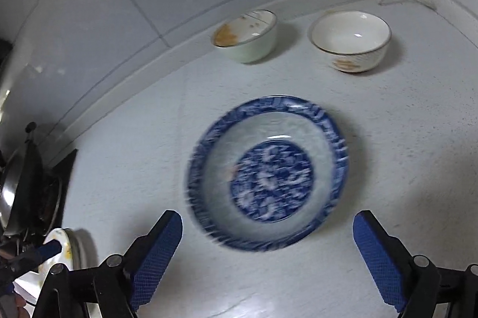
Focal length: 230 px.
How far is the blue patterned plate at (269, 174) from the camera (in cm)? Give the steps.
Actual size: about 17.5 cm
Edge pixels: (199, 224), (334, 123)
Size in pixels = sqrt((334 - 199)^2 + (224 - 123)^2) = 169 px
Distance from the camera = focal length * actual size / size in pixels = 230 * 17.5 / 169 = 23.8 cm
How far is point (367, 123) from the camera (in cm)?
25.9
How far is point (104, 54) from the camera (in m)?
0.390
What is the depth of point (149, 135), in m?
0.394
